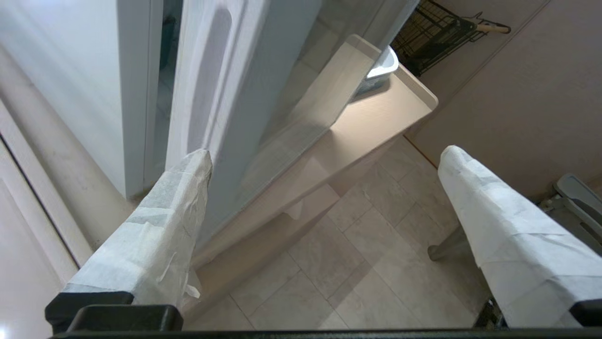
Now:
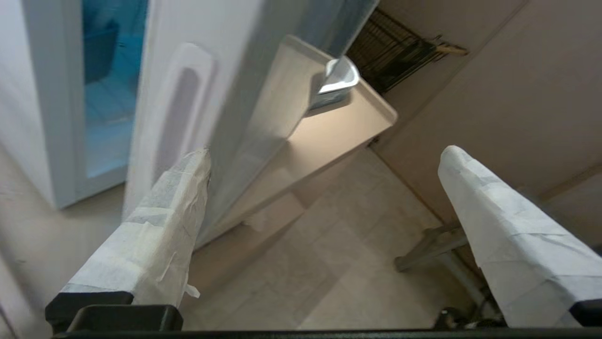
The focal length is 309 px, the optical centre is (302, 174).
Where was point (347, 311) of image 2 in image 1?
[381, 298]
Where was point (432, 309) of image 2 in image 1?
[469, 300]
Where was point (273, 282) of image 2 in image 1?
[307, 268]
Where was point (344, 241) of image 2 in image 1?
[376, 229]
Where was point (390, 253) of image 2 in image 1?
[423, 241]
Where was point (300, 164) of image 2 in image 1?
[340, 154]
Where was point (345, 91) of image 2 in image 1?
[385, 76]
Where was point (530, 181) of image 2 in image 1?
[579, 167]
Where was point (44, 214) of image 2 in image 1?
[115, 203]
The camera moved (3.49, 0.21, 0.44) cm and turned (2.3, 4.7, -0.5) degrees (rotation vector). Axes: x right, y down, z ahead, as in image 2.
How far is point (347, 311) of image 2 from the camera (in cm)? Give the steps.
In image 1: (381, 298)
Lens distortion: small
Corrected for the turn = (381, 298) rotated by (-2.3, -4.7, 0.5) degrees = (354, 311)
Shift in x = 354 - 347 = 7 px, too small to triangulate
Depth by eye ≈ 146.7 cm
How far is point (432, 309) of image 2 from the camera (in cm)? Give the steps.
In image 1: (469, 300)
Lens distortion: small
Corrected for the turn = (469, 300) rotated by (-2.3, -4.7, 0.5) degrees = (439, 311)
Shift in x = 439 - 432 = 7 px, too small to triangulate
Depth by eye ≈ 171.7 cm
